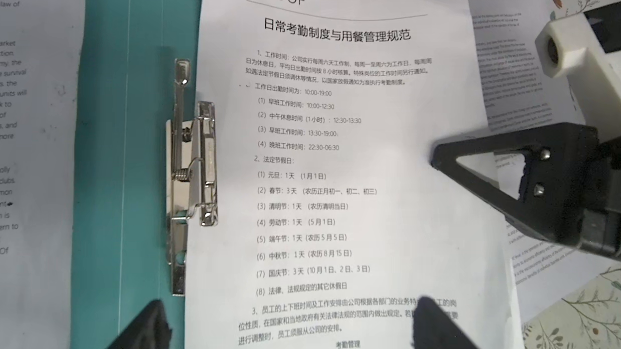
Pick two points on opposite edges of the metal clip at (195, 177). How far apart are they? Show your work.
True size ≈ 2.9 cm
Edge pixels: (166, 177), (215, 177)
Apparent size = 215 - 166 = 49 px
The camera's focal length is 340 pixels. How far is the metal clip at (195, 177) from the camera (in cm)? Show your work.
Depth = focal length * true size / apparent size = 340 * 2.9 / 49 = 20.1 cm
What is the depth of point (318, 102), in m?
0.256
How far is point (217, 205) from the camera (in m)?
0.214
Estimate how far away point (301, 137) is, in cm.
24.5
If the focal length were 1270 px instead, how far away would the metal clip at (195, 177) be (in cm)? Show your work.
Depth = focal length * true size / apparent size = 1270 * 2.9 / 49 = 75.2 cm
